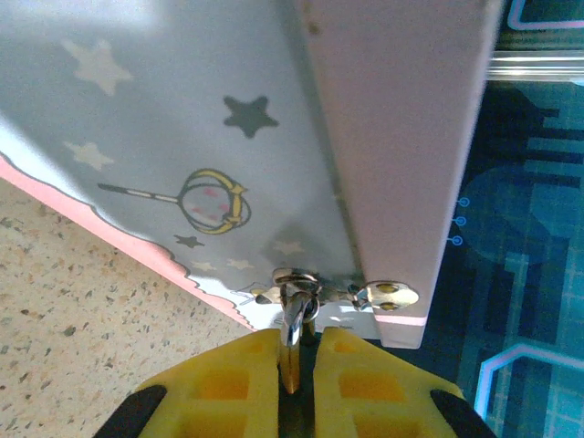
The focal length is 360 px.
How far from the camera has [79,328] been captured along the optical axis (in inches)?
4.54

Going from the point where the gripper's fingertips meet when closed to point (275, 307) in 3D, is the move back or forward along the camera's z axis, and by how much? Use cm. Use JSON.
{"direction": "forward", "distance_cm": 2.9}

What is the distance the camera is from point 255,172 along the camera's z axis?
0.061 metres

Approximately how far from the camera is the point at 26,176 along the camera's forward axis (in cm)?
7.5

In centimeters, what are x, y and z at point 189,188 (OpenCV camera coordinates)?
(-2.0, -0.6, 6.9)

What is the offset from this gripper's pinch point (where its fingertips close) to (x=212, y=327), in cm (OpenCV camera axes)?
(-4.4, 2.3, 9.5)

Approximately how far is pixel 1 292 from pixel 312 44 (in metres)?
0.102

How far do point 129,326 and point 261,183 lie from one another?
0.102m

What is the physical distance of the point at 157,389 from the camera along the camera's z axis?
0.062m

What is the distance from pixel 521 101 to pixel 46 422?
806mm

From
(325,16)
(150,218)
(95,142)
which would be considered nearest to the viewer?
(325,16)

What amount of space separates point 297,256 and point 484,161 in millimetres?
690

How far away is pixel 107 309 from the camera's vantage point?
124 mm

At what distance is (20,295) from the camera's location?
0.317 feet

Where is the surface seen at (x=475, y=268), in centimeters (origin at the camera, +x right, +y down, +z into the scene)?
(32.4, 8.8, 62.2)

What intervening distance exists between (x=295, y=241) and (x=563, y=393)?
2.193ft

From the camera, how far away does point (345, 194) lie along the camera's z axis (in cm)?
6.1

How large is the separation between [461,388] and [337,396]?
25.20 inches

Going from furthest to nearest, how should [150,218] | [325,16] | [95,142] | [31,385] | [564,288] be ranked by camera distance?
[564,288]
[31,385]
[150,218]
[95,142]
[325,16]

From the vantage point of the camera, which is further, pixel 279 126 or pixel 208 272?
pixel 208 272

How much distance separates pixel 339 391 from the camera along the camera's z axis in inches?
2.43

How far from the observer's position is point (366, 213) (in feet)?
0.209

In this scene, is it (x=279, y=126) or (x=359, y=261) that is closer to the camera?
(x=279, y=126)

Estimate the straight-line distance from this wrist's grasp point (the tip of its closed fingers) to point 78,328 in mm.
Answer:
74

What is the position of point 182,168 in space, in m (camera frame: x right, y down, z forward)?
(-0.020, -0.009, 0.064)

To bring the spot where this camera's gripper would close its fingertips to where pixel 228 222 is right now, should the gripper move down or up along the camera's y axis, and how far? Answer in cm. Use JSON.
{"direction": "up", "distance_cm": 3.3}

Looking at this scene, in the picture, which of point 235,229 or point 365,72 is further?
point 235,229
